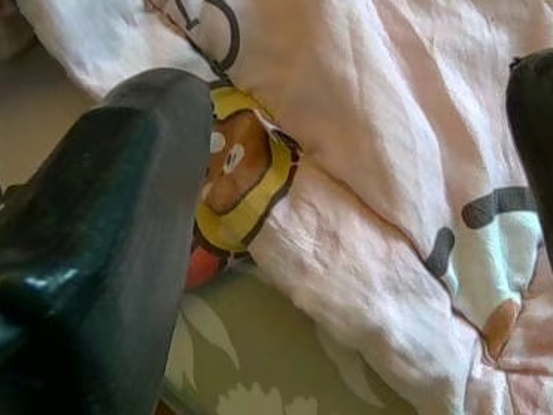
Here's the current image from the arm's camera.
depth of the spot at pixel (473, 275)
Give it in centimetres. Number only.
22.8
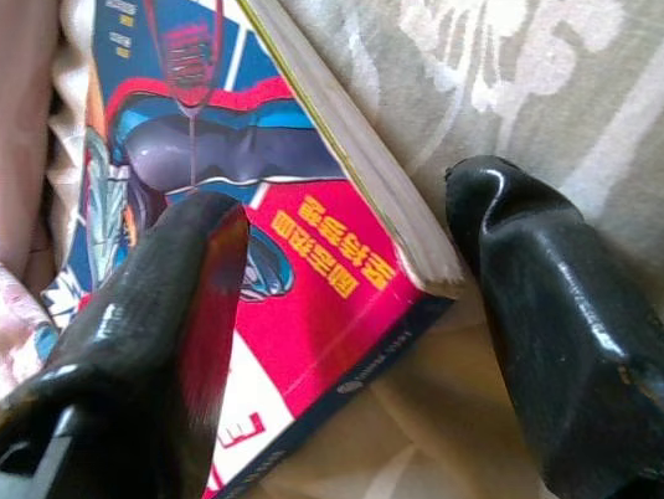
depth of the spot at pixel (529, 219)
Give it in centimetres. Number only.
7.1
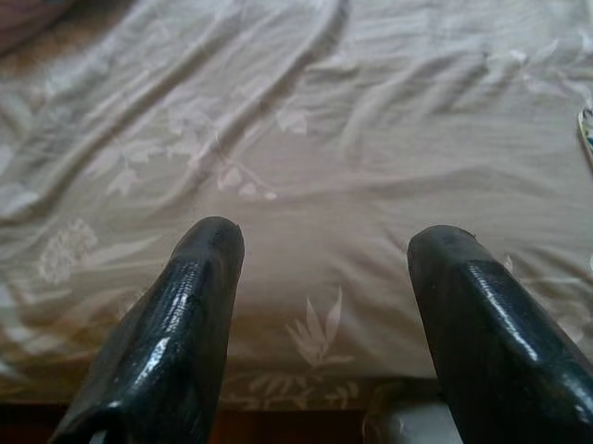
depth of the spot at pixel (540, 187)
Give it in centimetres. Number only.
31.7
